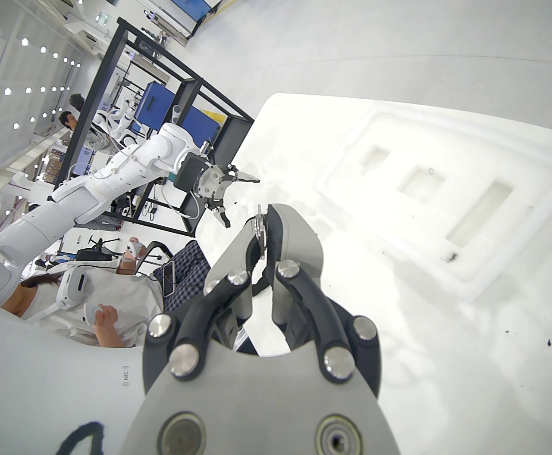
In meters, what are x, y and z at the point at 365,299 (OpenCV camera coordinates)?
(0.164, 0.135, 0.340)

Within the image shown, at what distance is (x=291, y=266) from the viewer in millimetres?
87

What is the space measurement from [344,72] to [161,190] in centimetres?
281.8

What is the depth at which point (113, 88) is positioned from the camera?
12.177ft

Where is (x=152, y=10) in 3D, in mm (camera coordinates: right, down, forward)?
(-2530, -4576, 4101)

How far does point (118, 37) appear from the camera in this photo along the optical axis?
708 millimetres

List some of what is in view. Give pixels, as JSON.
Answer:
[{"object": "key", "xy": [257, 228]}]

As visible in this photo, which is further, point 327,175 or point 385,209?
point 327,175

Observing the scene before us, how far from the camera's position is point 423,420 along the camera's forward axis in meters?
0.242

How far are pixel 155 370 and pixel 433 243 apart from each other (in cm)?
33.8

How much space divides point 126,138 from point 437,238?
127.95 inches

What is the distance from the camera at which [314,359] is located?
60 mm

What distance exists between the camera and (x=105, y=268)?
0.907 meters

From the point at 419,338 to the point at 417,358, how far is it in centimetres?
2.7

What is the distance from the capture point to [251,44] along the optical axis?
242.1 centimetres

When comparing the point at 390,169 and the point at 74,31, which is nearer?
the point at 390,169

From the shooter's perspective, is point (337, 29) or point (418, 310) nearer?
point (418, 310)

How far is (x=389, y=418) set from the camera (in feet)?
0.881
